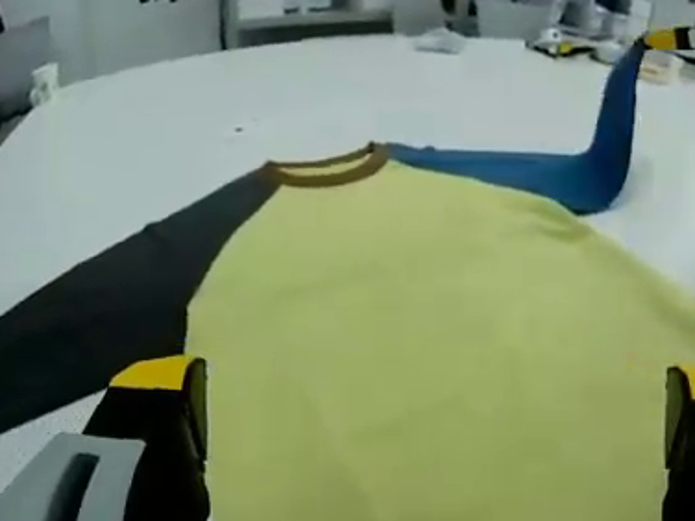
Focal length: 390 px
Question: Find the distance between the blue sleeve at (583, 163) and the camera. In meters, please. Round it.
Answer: approximately 0.37 m

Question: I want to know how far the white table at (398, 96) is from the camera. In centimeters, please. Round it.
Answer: approximately 59 cm

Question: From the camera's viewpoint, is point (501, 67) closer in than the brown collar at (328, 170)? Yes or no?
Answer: no

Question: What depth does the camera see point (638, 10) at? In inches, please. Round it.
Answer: approximately 115 in

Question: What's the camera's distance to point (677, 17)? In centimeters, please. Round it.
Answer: approximately 282 cm

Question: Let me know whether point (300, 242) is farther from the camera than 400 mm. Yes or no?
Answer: no

